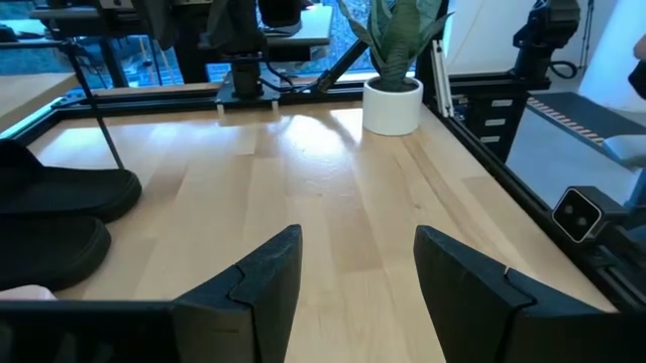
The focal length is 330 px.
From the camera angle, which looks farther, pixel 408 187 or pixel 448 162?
pixel 448 162

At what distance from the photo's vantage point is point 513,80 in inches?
27.24

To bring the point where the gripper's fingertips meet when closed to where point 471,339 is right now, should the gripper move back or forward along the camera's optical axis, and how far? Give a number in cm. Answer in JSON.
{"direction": "back", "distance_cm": 4.1}

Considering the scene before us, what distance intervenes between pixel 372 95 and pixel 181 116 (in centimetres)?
37.1

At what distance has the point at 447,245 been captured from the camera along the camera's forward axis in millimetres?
89

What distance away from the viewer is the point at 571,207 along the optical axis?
32.6 cm

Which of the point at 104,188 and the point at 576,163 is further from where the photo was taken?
the point at 576,163

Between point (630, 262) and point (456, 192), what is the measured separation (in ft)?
0.581

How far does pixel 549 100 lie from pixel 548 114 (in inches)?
15.25

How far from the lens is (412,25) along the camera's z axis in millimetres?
452

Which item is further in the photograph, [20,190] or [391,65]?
[391,65]

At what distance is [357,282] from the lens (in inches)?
12.05

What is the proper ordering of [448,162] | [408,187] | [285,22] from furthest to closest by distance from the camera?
[448,162]
[408,187]
[285,22]

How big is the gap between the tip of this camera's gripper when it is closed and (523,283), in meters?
0.053

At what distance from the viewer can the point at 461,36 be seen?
2.799 metres

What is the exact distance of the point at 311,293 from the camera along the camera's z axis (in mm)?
297

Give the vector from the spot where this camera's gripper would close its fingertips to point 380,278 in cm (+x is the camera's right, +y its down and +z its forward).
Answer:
(4.1, 7.0, 19.9)

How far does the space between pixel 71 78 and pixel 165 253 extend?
0.228 m

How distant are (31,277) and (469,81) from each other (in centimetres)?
76.7

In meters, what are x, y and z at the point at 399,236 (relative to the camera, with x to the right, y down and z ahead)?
(0.080, 0.056, 0.355)

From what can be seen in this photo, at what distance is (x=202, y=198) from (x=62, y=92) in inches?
7.31

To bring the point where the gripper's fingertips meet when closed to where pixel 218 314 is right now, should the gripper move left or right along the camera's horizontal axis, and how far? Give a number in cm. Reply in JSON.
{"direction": "left", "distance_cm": 2.5}

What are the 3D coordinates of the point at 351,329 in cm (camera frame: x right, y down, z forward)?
(2.1, 11.9, 26.8)

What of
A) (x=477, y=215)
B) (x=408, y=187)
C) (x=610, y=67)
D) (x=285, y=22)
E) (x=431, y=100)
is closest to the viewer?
(x=285, y=22)

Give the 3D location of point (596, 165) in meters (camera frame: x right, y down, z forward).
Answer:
(1.675, -0.119, 2.003)

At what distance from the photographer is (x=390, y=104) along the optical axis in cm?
51.8

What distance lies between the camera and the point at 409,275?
31.1 centimetres
